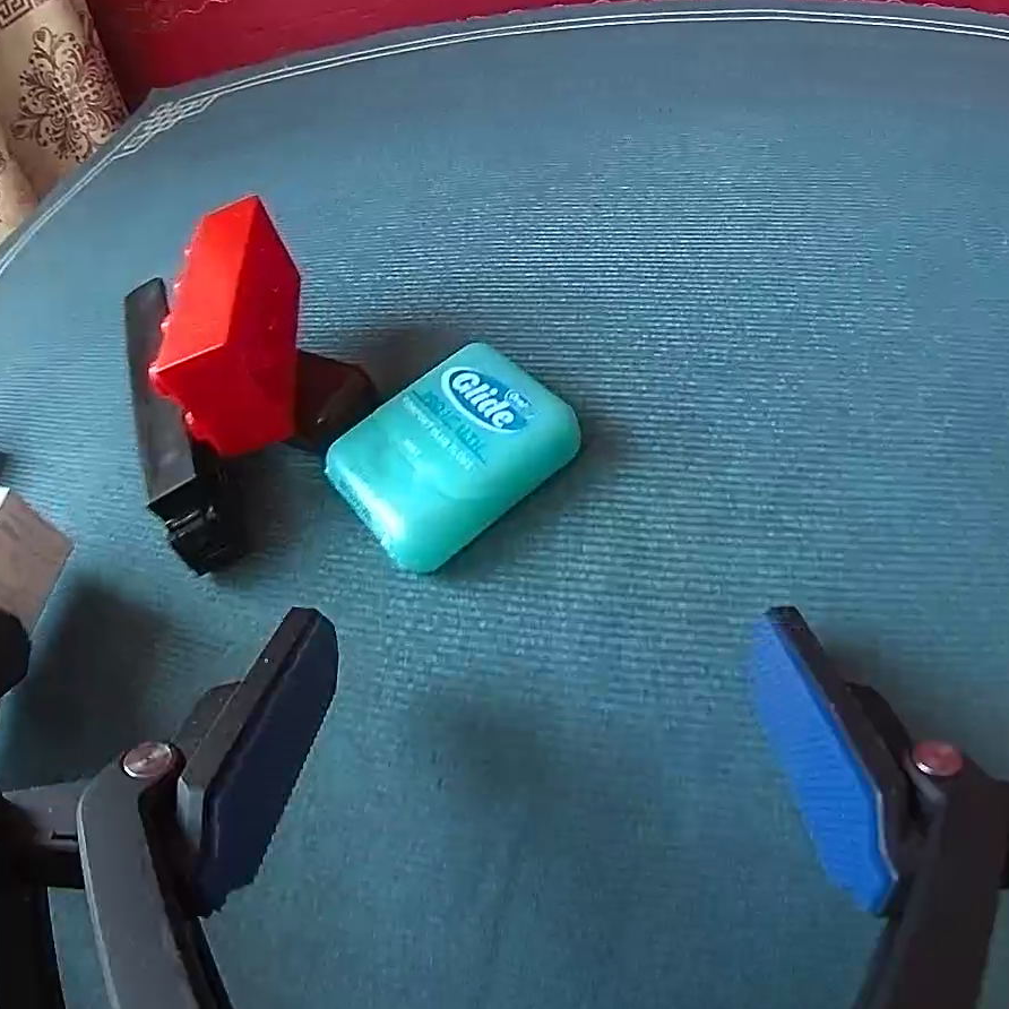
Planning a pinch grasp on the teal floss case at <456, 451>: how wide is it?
About 1.9 inches
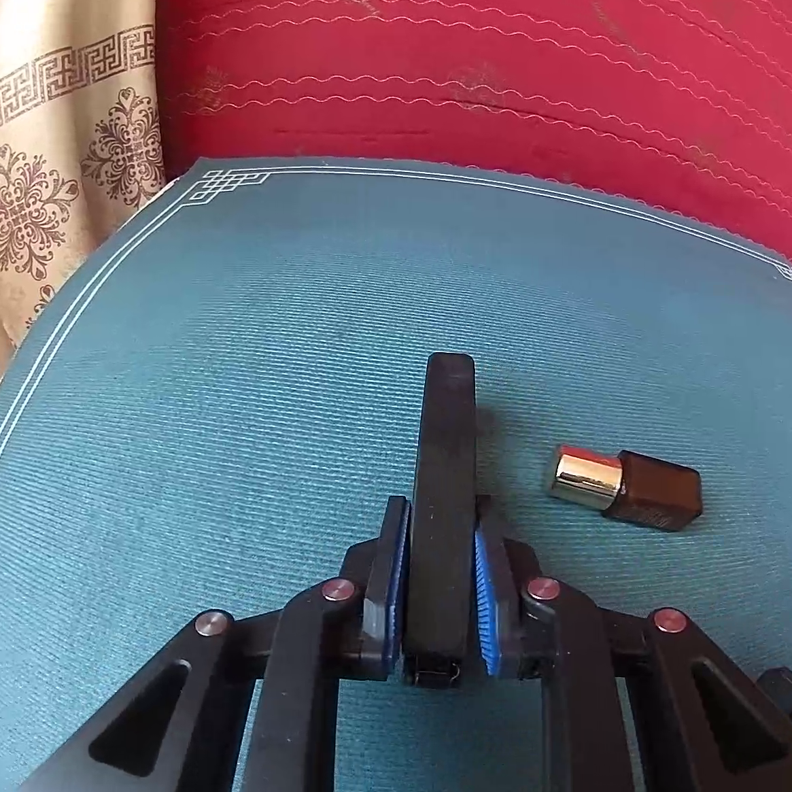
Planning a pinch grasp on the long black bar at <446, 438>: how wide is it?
About 0.6 inches
